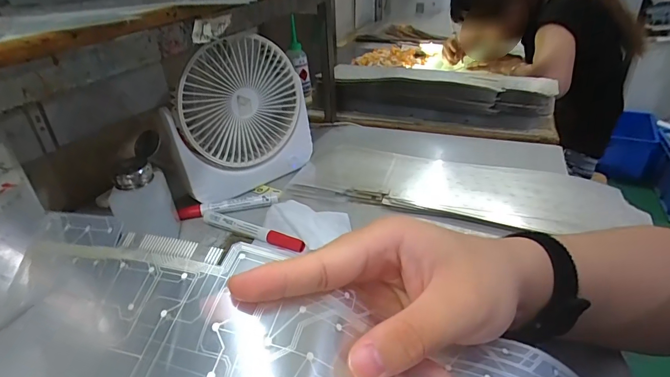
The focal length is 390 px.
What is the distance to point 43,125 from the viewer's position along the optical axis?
51.0cm

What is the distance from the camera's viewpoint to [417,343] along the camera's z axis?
0.532 feet

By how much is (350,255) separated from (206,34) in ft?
0.907

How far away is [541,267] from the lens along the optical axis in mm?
218

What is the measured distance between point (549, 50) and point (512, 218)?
0.614 meters

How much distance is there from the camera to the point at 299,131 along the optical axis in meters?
0.563

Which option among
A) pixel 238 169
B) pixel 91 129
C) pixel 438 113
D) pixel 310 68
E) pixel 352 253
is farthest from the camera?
pixel 310 68

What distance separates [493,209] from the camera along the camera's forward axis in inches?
18.23

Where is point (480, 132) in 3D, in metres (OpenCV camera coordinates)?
(0.261, -0.101, 0.693)

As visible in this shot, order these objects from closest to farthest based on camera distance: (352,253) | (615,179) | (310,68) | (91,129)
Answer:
(352,253)
(91,129)
(310,68)
(615,179)

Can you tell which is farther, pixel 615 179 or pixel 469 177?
pixel 615 179

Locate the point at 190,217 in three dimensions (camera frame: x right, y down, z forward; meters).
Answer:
(-0.186, 0.037, 0.494)

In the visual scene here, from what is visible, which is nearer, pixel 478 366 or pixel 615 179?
pixel 478 366

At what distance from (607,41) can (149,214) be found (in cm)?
124.1

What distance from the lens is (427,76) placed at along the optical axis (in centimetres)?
73.6

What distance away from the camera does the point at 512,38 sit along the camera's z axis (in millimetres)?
1319

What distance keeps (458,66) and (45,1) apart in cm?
105.8

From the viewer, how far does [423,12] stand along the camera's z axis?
2.106 meters

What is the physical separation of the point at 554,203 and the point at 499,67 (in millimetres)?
711

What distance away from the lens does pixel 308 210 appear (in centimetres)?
46.6

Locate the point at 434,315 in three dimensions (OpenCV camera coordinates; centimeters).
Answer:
(4.3, 5.5, 16.7)

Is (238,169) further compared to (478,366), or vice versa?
(238,169)

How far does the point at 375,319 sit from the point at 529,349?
0.080 metres
